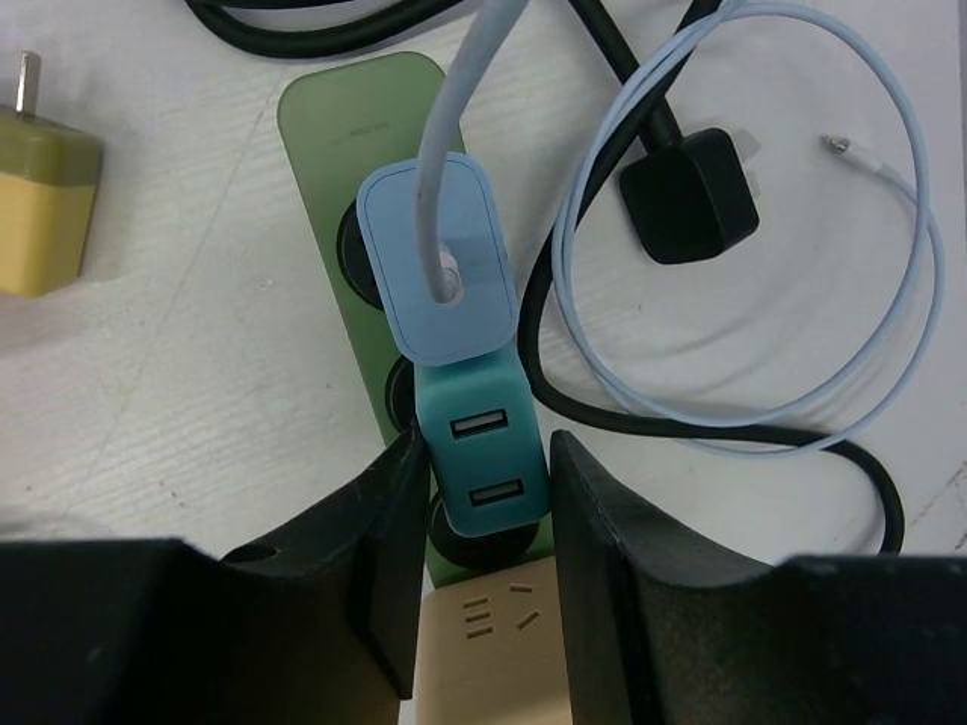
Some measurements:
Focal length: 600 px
Q: If a person described the yellow plug at (49, 159) as being to the left of the teal USB plug at (475, 404) here, did they make an error?
A: no
Q: After mirroring the image top-to-bottom, which would appear higher, the teal USB plug at (475, 404) or the green power strip?
A: the teal USB plug
Q: Is the green power strip's center x pixel coordinate greater than the yellow plug at (49, 159)'s?
A: yes
